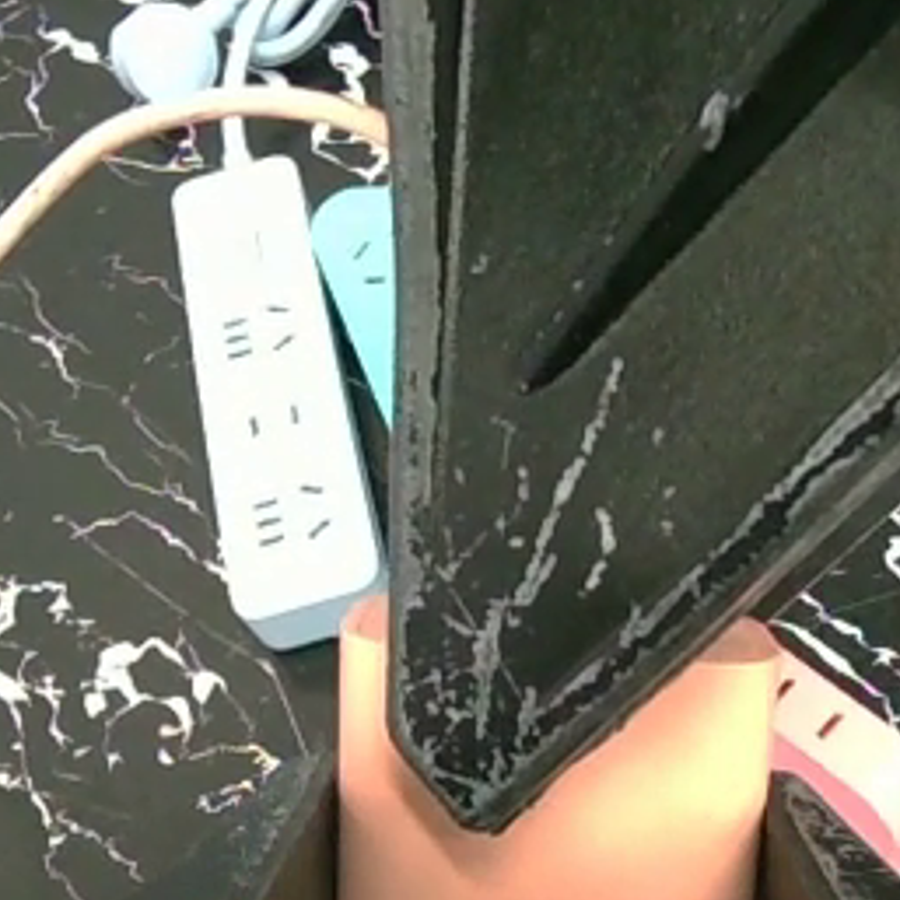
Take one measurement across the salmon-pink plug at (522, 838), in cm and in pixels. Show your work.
Physical span ≈ 3.9 cm
Edge pixels: (342, 826), (755, 854)
Span in the image = sqrt((755 - 342)^2 + (854 - 826)^2) = 414 px
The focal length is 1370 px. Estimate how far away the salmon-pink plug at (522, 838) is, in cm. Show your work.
Depth = focal length * physical span / span in the image = 1370 * 3.9 / 414 = 12.9 cm
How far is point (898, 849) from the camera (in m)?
0.286
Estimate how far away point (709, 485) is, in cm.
10.1
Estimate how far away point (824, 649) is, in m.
0.389
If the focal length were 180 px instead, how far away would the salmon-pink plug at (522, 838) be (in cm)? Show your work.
Depth = focal length * physical span / span in the image = 180 * 3.9 / 414 = 1.7 cm
